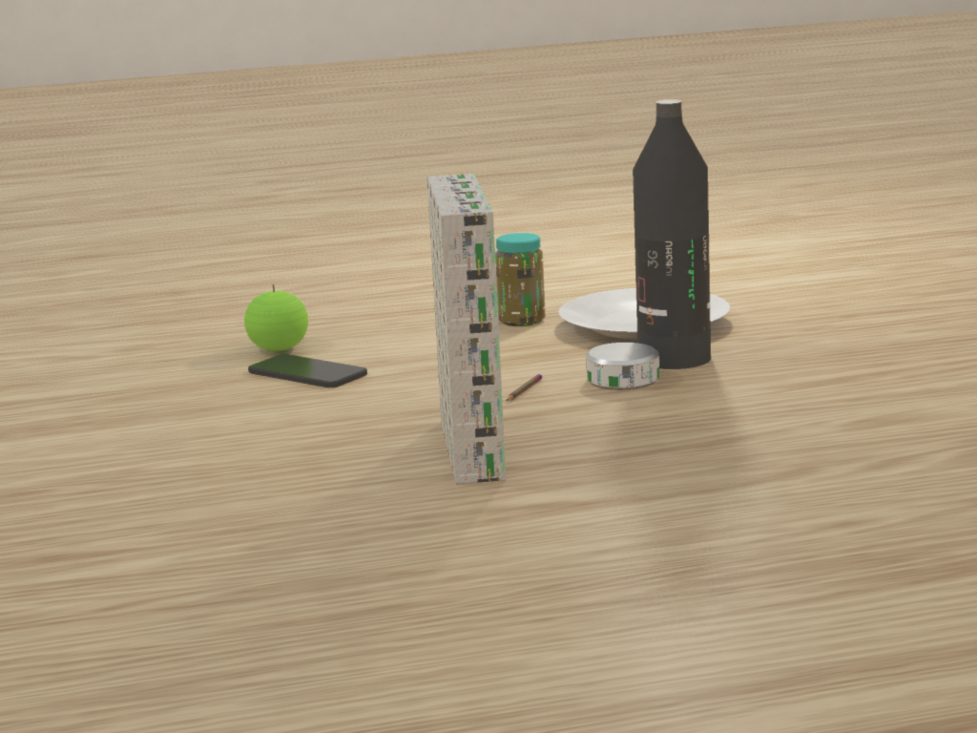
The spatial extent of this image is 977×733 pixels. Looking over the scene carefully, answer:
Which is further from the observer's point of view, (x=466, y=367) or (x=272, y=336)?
(x=272, y=336)

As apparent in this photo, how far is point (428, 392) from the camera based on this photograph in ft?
7.353

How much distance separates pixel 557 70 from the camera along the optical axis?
15.842ft

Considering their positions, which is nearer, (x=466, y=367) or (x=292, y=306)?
(x=466, y=367)

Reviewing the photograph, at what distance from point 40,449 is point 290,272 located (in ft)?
2.646

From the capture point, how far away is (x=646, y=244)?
225.5 cm

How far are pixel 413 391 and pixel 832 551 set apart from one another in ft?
2.206

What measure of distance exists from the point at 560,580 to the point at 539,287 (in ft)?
2.817

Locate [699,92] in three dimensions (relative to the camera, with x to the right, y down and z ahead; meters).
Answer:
(0.478, -0.620, 4.364)

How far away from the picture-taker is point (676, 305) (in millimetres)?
2261

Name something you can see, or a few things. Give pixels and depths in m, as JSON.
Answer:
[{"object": "box", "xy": [467, 327], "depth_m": 1.891}, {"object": "jar", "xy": [520, 280], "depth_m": 2.478}]

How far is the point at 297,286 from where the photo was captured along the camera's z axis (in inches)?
109.04

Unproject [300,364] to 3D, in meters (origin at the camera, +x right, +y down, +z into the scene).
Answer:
(-0.230, -0.003, 2.353)

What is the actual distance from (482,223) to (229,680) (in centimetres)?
55.2

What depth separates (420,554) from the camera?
1.759 m

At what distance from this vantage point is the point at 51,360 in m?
2.455

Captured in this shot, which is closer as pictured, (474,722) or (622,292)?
(474,722)

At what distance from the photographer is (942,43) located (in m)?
4.962
